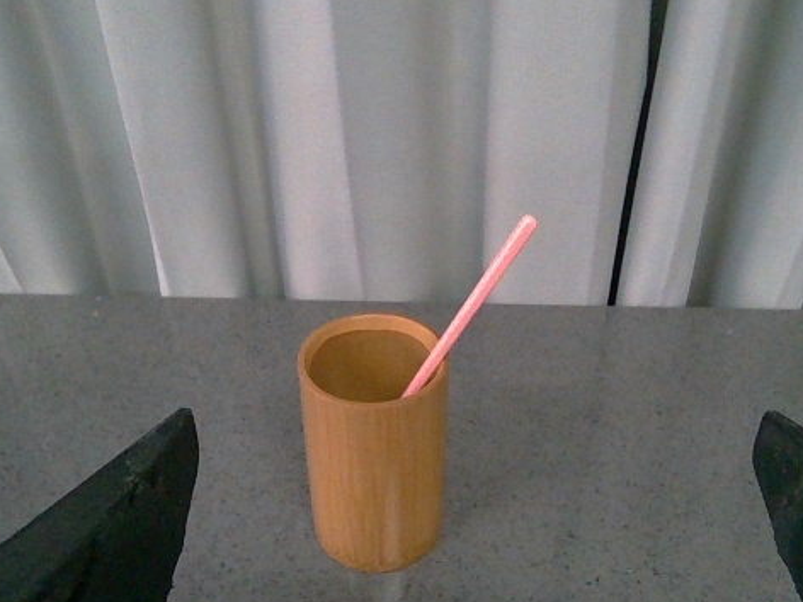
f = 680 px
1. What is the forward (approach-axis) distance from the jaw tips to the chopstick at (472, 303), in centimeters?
Around 20.8 cm.
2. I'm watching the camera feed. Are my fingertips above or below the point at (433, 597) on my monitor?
Above.
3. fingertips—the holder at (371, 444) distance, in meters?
Around 0.245 m.
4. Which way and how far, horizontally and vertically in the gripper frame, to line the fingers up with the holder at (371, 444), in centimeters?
2.7 cm left, 17.1 cm down.
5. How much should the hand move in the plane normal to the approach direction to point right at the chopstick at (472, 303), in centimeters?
2.2 cm right, 10.9 cm down.
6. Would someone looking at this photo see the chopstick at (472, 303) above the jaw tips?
Yes.
